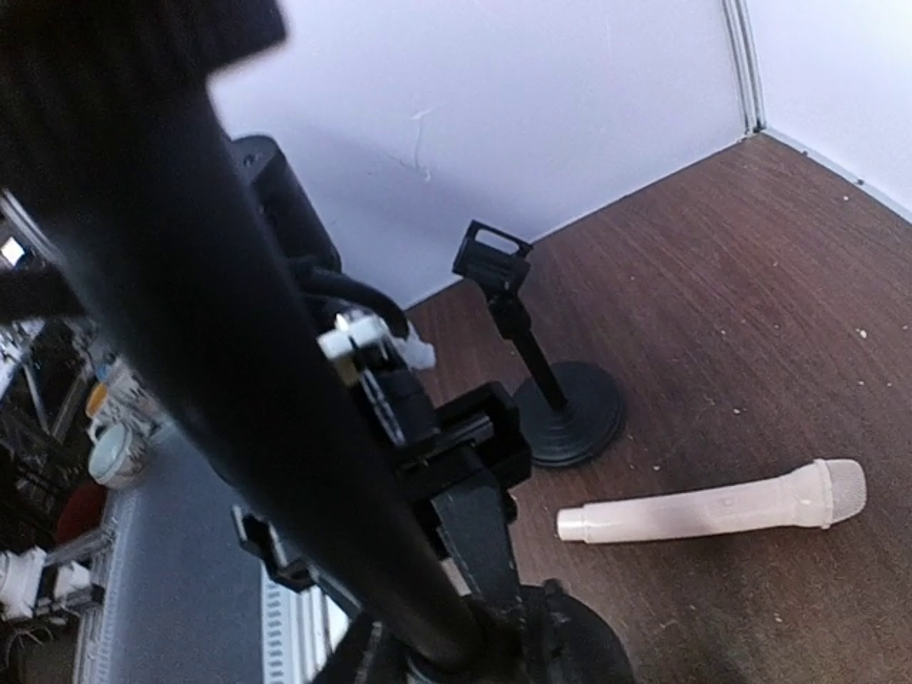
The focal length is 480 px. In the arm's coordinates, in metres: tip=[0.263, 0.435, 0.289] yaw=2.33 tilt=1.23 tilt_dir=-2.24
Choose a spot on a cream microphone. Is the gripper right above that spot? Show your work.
Cream microphone: at (824, 492)
Where the gripper would land: (616, 676)
Gap right in the image ≈ 0.165 m
Gap up in the image ≈ 0.078 m
Image right, in the arm's axes = (cos(yaw), sin(yaw)) = (cos(2.33), sin(2.33)) = (-0.688, 0.725)
Image up, in the arm's axes = (-sin(yaw), cos(yaw)) = (-0.725, -0.688)
Move = gap right × image right + gap up × image up = 0.165 × (-0.688, 0.725) + 0.078 × (-0.725, -0.688) = (-0.170, 0.066) m
New position = tip + move = (0.263, 0.435) + (-0.170, 0.066) = (0.093, 0.501) m
Distance to move = √((-0.170)² + 0.066²) = 0.182 m
Lined up (within 0.02 m)? 0.182 ≥ 0.02, so no
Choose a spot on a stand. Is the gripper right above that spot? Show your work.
Stand: at (572, 402)
Where the gripper would land: (616, 676)
Gap right in the image ≈ -0.002 m
Gap up in the image ≈ 0.238 m
Image right, in the arm's axes = (cos(yaw), sin(yaw)) = (cos(2.33), sin(2.33)) = (-0.688, 0.725)
Image up, in the arm's axes = (-sin(yaw), cos(yaw)) = (-0.725, -0.688)
Move = gap right × image right + gap up × image up = -0.002 × (-0.688, 0.725) + 0.238 × (-0.725, -0.688) = (-0.171, -0.165) m
New position = tip + move = (0.263, 0.435) + (-0.171, -0.165) = (0.092, 0.270) m
Distance to move = √((-0.171)² + (-0.165)²) = 0.238 m
Lined up (within 0.02 m)? 0.238 ≥ 0.02, so no
